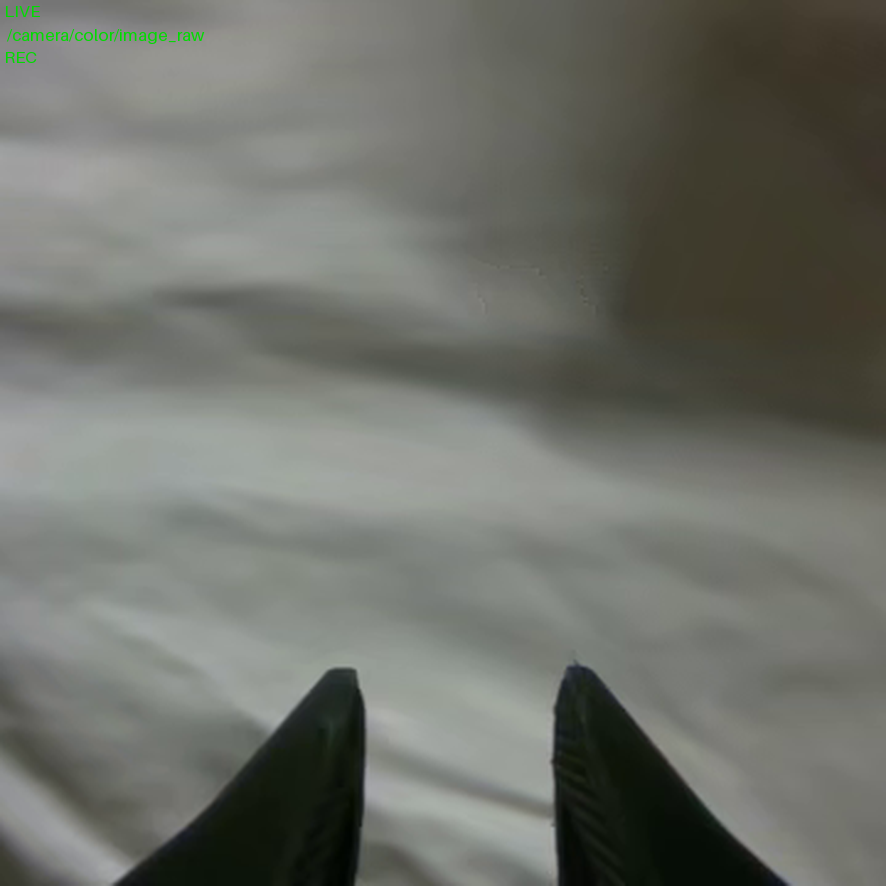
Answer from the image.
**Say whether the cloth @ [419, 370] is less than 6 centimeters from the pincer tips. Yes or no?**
No

